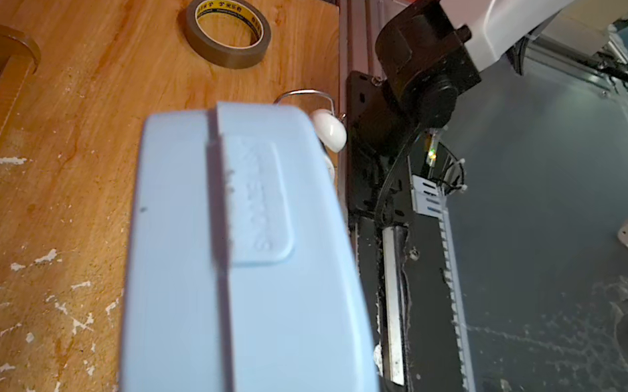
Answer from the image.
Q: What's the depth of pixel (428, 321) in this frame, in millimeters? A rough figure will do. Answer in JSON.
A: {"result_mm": 423}
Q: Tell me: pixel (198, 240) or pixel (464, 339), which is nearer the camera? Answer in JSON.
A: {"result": "pixel (198, 240)"}
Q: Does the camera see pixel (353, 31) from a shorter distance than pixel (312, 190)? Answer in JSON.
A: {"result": false}
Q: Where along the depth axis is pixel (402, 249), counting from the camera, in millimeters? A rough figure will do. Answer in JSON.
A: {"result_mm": 456}
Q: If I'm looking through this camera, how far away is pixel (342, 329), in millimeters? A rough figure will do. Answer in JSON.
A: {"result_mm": 70}
